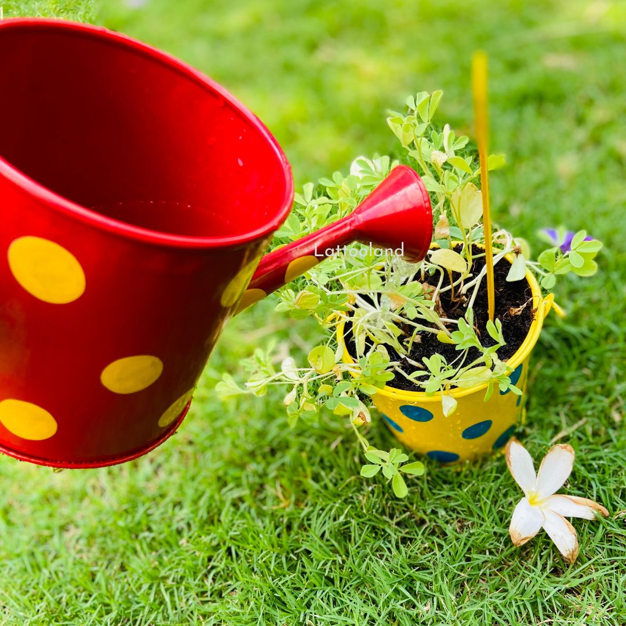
<question>Judging by the image, how wide do you think the watering can spout is, in centimetres? Tell me briefly.</question>
<answer>Approximately 4.1 cm.</answer>
<question>camera to the watering can spout distance pls
I need it in centimetres. Tell me briefly.</question>
<answer>About 55.5 cm.</answer>
<question>What's the overall length of the potted plant at <419, 310>, in centimetres? Tell me briefly.</question>
<answer>About 23.4 cm, I think.</answer>
<question>Not the length, the width: how wide is the yellow flower pot, in centimetres? Tell me briefly.</question>
<answer>Roughly 12.3 cm.</answer>
<question>Taking depth into account, what's the distance between the yellow plant stake at <483, 156> and the potted plant at <419, 310>, in centimetres? Tell me briefly.</question>
<answer>~12.7 cm</answer>
<question>What is the Euclidean distance between the watering can spout at <364, 225> and the yellow flower pot at <470, 407>, in centimetres? Tell me briefly.</question>
<answer>~13.8 cm</answer>
